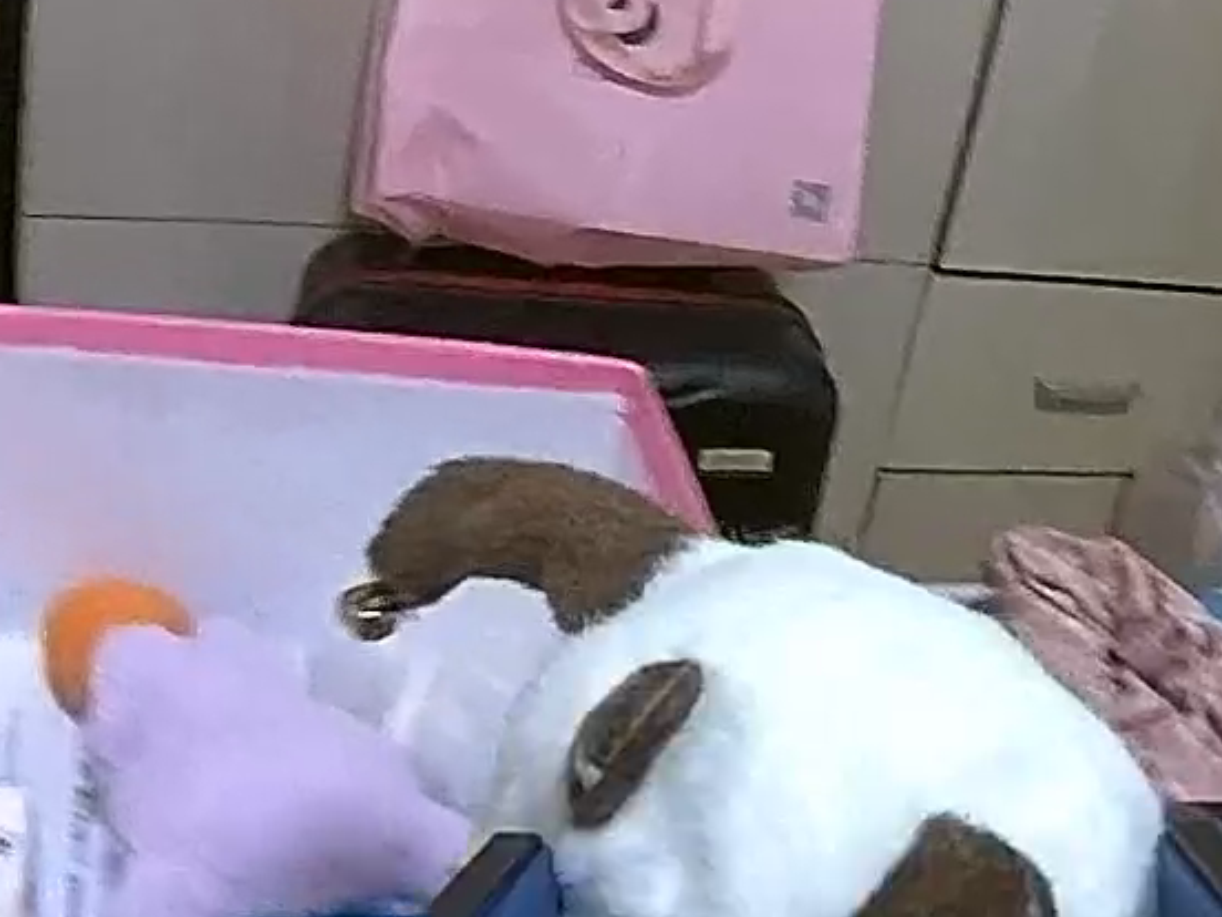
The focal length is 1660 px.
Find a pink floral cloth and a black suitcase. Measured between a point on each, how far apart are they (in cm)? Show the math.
Pink floral cloth: at (1183, 689), depth ≈ 53.1 cm
Black suitcase: at (729, 351), depth ≈ 107.0 cm
Gap in the image plane ≈ 23.9 cm
Depth gap = 107.0 - 53.1 = 53.9 cm
Straight-line distance = √(gap in the image plane² + depth gap²) = √(23.9² + 53.9²) = 59.0 cm
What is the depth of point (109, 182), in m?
1.060
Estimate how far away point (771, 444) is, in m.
1.076
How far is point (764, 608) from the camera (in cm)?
16.5
